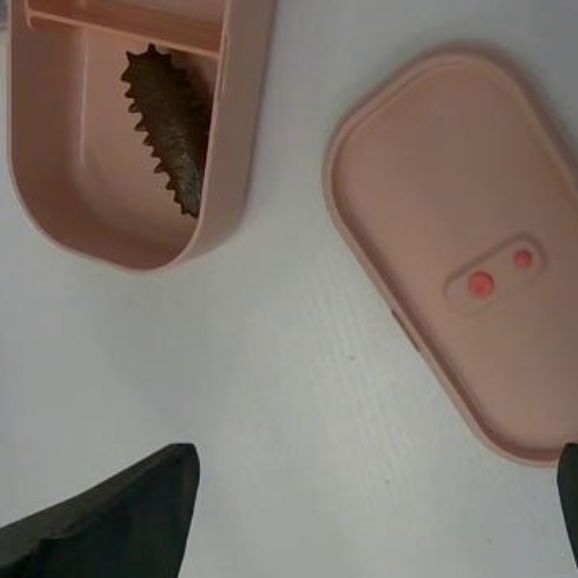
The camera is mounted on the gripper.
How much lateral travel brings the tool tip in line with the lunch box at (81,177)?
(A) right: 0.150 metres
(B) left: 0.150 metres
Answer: B
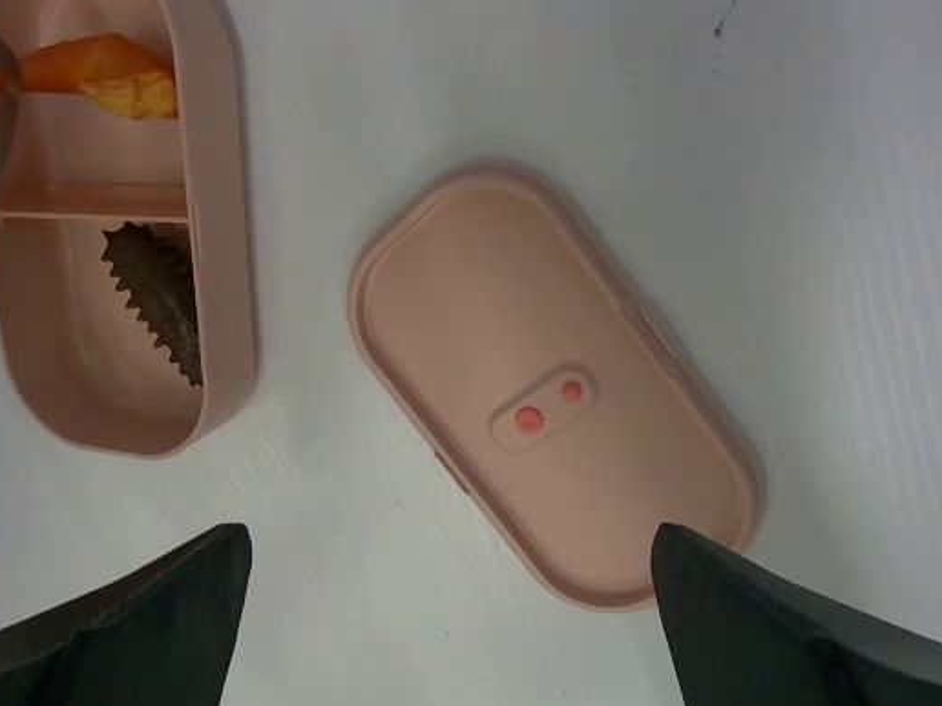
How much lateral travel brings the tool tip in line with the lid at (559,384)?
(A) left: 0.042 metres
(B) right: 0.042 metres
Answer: B
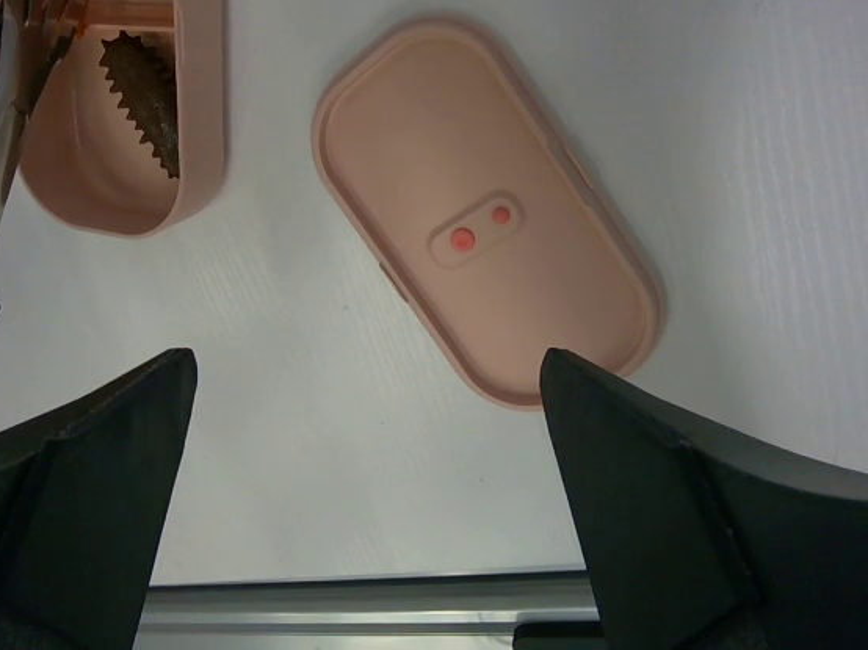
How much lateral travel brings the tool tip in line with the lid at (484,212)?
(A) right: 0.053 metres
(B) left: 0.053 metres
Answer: A
